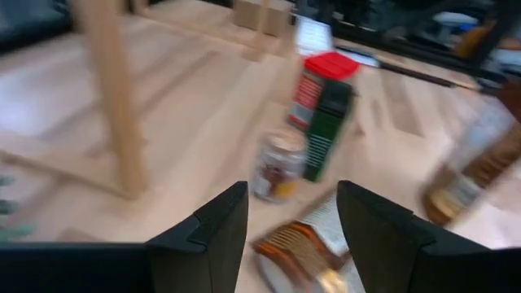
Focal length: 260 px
How broad is the jar at (281, 158) in cm? Answer: around 4 centimetres
I want to know how far the jar at (281, 158) is from the camera. (Unit: cm) Answer: around 20 centimetres
What depth would a depth sensor at the camera report for the brown packet at (303, 249) in cm? Answer: around 18 centimetres
